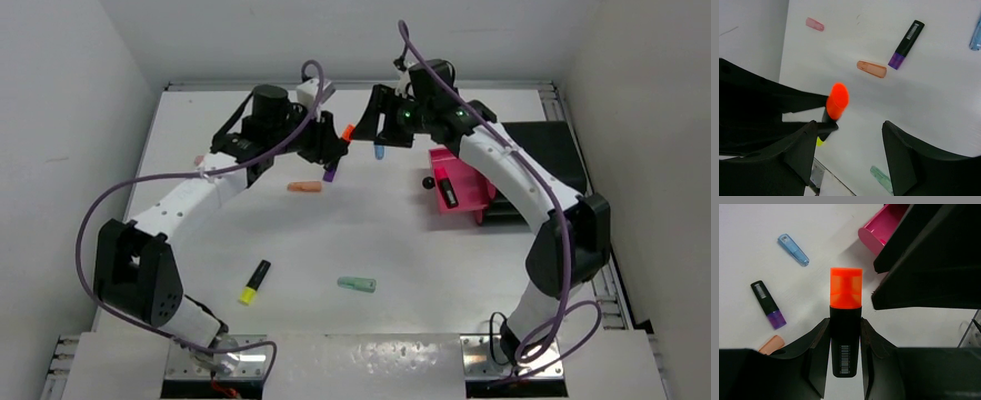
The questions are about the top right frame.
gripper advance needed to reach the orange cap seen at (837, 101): 1.5 cm
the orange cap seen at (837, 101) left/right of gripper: Left
